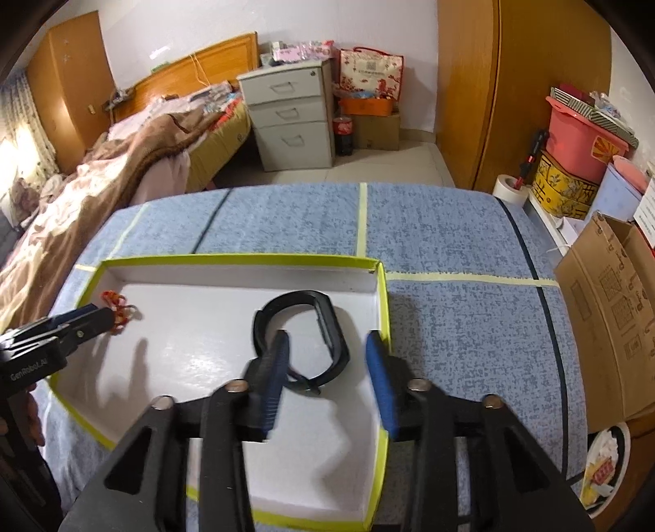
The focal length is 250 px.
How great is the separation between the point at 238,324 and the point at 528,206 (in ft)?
3.256

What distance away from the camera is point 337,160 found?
127.8 centimetres

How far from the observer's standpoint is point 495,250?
0.181 m

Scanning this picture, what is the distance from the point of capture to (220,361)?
14.9 centimetres

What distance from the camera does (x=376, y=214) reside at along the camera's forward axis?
218 mm

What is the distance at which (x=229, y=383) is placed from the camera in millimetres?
76

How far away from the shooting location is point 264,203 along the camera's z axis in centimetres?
24.6

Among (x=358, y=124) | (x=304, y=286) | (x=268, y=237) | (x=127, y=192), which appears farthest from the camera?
(x=358, y=124)

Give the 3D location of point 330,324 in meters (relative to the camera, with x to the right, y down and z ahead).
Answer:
(0.002, 0.028, 0.141)

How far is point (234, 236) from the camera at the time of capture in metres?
0.221

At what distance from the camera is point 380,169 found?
3.942 feet

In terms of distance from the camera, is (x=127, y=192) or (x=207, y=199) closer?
(x=207, y=199)

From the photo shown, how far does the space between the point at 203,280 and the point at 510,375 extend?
233mm

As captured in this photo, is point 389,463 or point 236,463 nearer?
point 236,463

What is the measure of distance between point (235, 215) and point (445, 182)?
3.890ft

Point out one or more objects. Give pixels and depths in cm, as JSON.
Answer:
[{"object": "black wristband", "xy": [303, 334], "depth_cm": 15.8}]

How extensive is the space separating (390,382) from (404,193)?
20.2 centimetres

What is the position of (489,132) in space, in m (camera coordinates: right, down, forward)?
(0.548, -0.479, 0.611)
